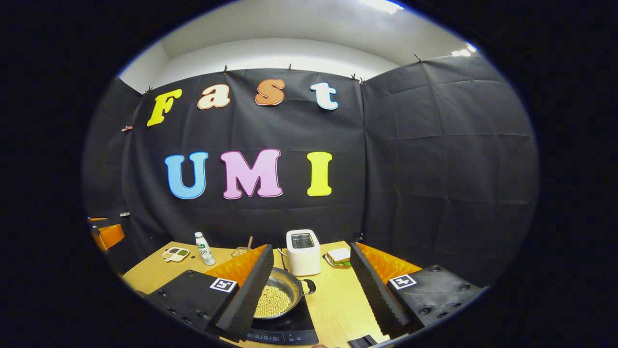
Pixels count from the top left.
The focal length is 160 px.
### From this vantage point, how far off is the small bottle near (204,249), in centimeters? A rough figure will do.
about 53 cm

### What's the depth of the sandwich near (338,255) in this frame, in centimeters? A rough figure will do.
about 62 cm

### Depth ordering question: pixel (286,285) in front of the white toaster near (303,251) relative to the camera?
yep

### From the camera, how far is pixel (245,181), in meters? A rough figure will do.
about 0.91 m

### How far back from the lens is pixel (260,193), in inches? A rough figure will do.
about 37 in

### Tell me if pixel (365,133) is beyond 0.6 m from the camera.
yep

